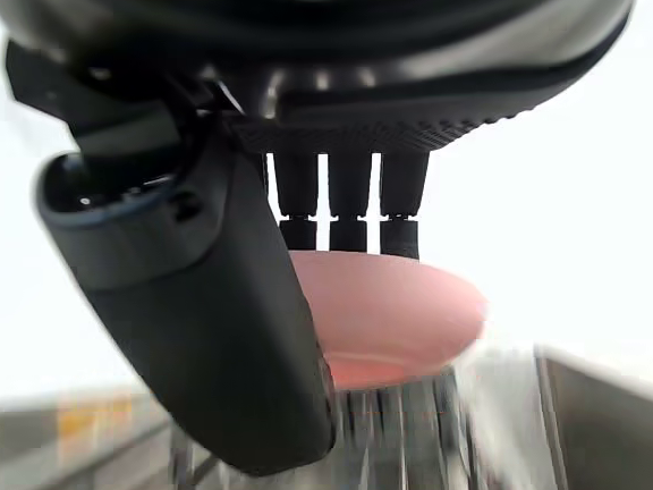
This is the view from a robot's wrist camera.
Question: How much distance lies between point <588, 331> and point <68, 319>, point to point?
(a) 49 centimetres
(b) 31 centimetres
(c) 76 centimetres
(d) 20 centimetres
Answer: c

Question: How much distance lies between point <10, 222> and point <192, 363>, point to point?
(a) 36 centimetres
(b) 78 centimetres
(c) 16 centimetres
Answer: b

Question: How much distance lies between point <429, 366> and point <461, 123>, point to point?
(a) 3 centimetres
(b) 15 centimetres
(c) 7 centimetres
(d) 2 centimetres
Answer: c

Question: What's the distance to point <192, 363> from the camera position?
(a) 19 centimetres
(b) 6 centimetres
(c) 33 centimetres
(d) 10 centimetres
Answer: b

